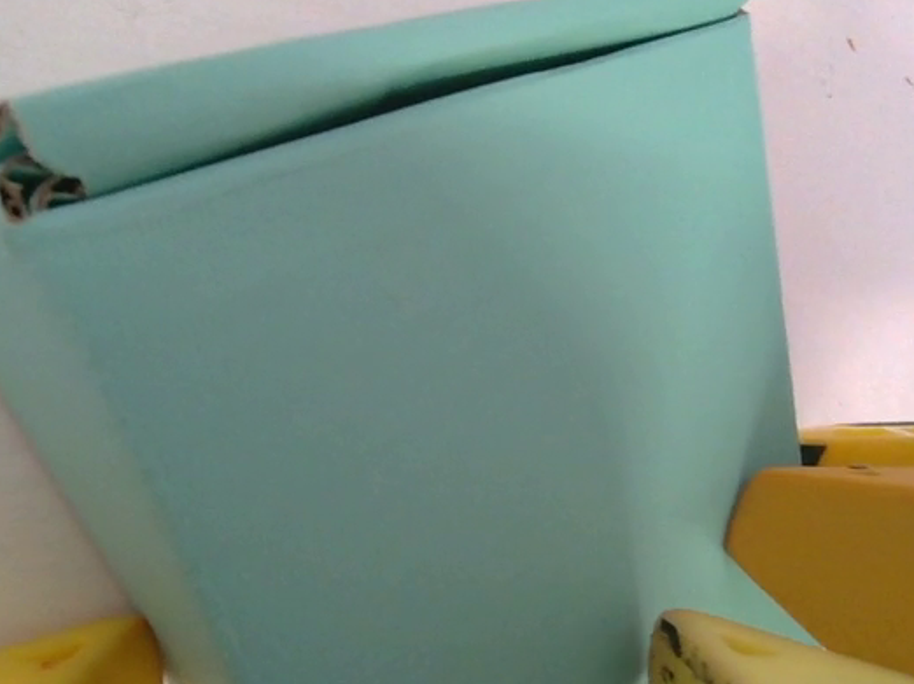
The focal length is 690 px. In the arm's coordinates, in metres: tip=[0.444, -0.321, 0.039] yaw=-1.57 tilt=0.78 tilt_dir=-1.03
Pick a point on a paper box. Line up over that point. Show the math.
Paper box: pixel (401, 429)
Spot straight below the gripper: (409, 648)
Gap right in the image ≈ -0.010 m
Gap up in the image ≈ 0.032 m
Image right, in the arm's axes = (cos(yaw), sin(yaw)) = (cos(-1.57), sin(-1.57)) = (0.001, -1.000)
Image up, in the arm's axes = (-sin(yaw), cos(yaw)) = (1.000, 0.001)
Move = gap right · image right + gap up · image up = -0.010 · (0.001, -1.000) + 0.032 · (1.000, 0.001) = (0.032, 0.010) m
Goal = tip + move = (0.444, -0.321) + (0.032, 0.010) = (0.476, -0.311) m
Length of the move = √(0.032² + 0.010²) = 0.034 m
Lined up to begin with (within 0.02 m)? 0.034 ≥ 0.02, so no
